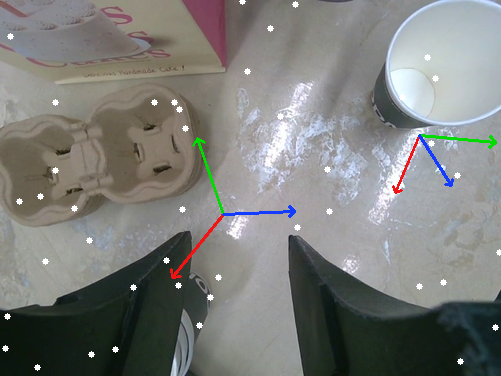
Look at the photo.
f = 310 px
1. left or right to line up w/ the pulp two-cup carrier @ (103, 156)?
Left.
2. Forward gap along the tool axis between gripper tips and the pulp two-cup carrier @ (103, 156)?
Still 14 cm.
